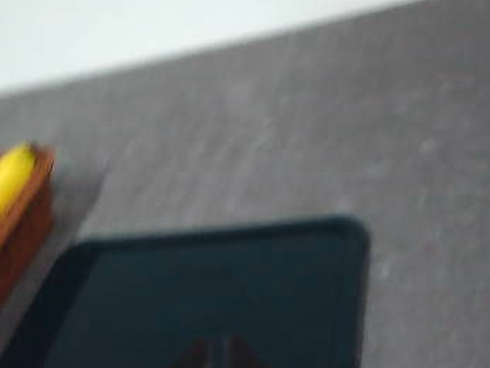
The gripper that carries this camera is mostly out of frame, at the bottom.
Would a move to the left bring the gripper in line with the dark teal tray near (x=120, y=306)? Yes or no? -> Yes.
how far is the dark teal tray in front of gripper along the direction its pointing -> 0.327 metres.
